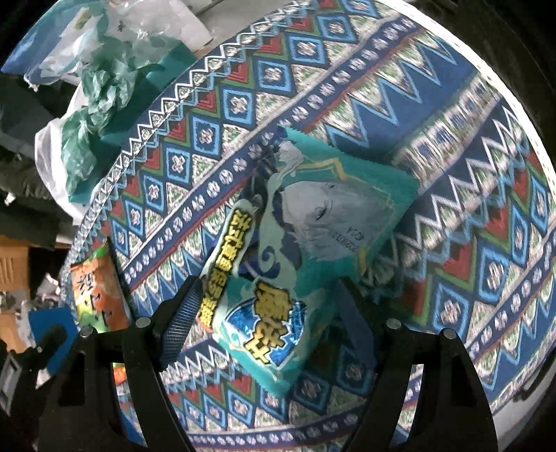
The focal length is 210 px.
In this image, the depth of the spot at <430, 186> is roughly 9 cm.
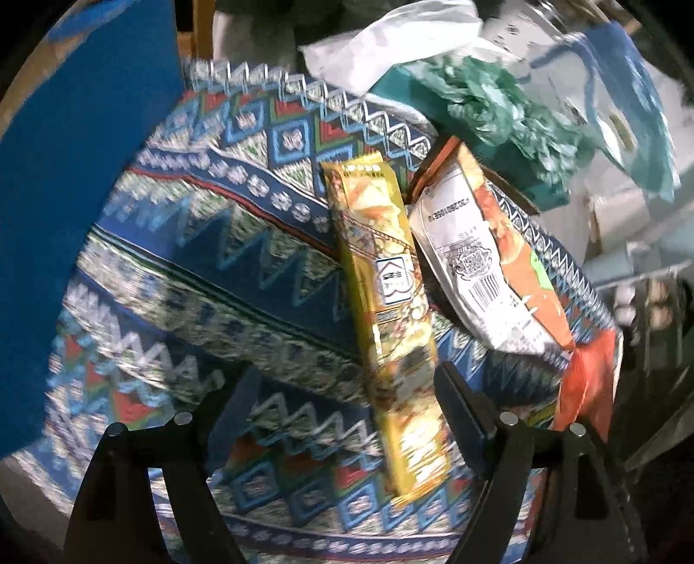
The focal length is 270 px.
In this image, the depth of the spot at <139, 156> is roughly 13 cm.
